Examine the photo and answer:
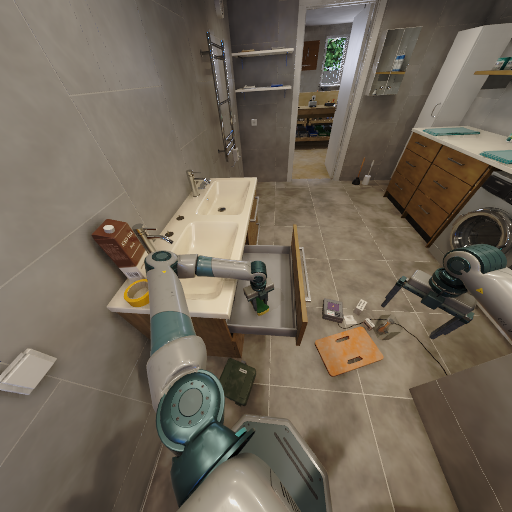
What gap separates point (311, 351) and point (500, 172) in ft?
6.53

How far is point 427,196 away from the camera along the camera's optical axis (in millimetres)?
2027

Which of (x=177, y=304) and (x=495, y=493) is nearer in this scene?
(x=177, y=304)

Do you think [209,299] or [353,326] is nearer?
[209,299]

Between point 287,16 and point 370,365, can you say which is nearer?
point 370,365

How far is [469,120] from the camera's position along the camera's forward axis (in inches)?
85.12

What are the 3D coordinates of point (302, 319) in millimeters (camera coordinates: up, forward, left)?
(-225, 642, -165)

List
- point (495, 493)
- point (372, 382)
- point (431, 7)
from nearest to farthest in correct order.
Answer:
point (495, 493)
point (372, 382)
point (431, 7)

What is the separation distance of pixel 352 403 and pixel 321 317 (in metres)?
0.57

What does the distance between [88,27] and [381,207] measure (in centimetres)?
317.1

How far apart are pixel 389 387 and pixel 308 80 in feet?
27.56

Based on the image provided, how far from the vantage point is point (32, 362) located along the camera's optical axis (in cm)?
45.4

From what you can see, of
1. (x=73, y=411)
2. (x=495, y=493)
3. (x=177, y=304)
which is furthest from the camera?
(x=495, y=493)

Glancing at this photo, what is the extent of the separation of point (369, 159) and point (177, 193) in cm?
335.2

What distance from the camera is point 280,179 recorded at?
3455 millimetres

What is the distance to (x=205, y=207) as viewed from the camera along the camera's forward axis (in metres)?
1.27

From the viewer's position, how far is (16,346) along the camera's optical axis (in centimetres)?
44.1

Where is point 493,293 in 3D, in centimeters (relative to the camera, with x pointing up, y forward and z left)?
(-7.2, 34.5, -45.4)

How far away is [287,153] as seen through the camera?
10.269ft

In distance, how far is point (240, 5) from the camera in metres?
2.09

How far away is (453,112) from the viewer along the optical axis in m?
2.21

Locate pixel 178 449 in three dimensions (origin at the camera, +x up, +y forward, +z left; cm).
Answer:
(-28.0, 26.2, 11.2)

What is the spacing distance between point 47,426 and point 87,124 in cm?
91.3
